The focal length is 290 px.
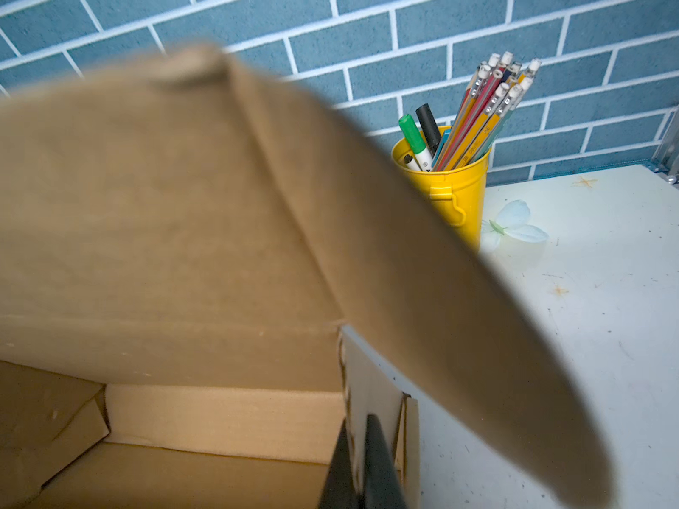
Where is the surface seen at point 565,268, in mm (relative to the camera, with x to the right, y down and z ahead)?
(236, 14, 284)

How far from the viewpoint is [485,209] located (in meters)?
0.379

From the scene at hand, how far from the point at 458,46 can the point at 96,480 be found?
53.8cm

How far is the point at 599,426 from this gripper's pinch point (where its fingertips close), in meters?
0.209

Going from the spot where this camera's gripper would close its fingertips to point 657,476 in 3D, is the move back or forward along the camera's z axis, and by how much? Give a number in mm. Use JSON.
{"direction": "forward", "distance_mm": 68}

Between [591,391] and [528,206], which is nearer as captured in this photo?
[591,391]

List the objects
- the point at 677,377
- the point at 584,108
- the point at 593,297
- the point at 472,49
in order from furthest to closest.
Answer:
the point at 584,108, the point at 472,49, the point at 593,297, the point at 677,377

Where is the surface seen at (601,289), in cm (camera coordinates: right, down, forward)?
(25.2, 3.1, 25.8)

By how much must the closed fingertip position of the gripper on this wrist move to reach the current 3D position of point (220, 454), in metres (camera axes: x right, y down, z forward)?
(-0.104, 0.104, 0.150)

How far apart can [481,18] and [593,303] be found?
0.311 meters

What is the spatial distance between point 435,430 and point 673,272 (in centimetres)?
27.3

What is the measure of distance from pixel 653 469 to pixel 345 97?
43.9 cm

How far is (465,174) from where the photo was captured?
24.5cm

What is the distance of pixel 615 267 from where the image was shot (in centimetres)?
27.1

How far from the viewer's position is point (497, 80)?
7.74 inches

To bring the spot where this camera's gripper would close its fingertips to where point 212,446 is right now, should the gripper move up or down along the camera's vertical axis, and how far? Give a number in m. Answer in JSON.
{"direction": "down", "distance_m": 0.098}

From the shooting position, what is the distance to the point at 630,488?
0.525 ft

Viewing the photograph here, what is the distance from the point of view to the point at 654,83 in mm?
343

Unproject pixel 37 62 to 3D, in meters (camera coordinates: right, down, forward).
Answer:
(-0.388, -0.232, 0.409)

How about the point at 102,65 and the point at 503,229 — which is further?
the point at 102,65

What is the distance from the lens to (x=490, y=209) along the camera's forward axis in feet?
1.236

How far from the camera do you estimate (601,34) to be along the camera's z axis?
322mm

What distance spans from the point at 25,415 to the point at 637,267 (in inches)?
21.05

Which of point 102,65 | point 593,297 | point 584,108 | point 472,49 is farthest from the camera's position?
point 102,65

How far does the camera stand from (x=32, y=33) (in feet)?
1.280

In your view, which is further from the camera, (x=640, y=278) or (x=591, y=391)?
(x=640, y=278)

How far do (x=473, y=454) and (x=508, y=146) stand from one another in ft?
1.259
